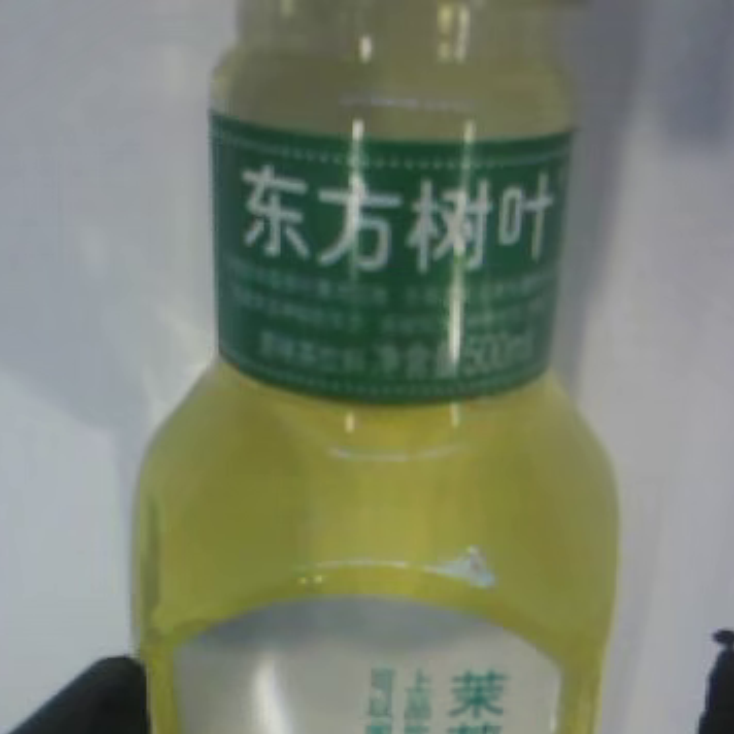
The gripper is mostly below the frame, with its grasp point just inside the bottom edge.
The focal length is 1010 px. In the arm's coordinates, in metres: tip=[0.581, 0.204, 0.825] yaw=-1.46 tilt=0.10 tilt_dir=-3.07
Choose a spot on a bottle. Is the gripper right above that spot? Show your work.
Bottle: at (374, 530)
Where the gripper would land: (422, 728)
Gap right in the picture ≈ -0.006 m
Gap up in the picture ≈ 0.028 m
Picture right, in the arm's axes = (cos(yaw), sin(yaw)) = (cos(-1.46), sin(-1.46)) = (0.111, -0.994)
Picture up, in the arm's axes = (-sin(yaw), cos(yaw)) = (0.994, 0.111)
Move = gap right × picture right + gap up × picture up = -0.006 × (0.111, -0.994) + 0.028 × (0.994, 0.111) = (0.027, 0.009) m
New position = tip + move = (0.581, 0.204) + (0.027, 0.009) = (0.608, 0.213) m
Distance to move = √(0.027² + 0.009²) = 0.028 m
Lined up (within 0.02 m)? 0.028 ≥ 0.02, so no
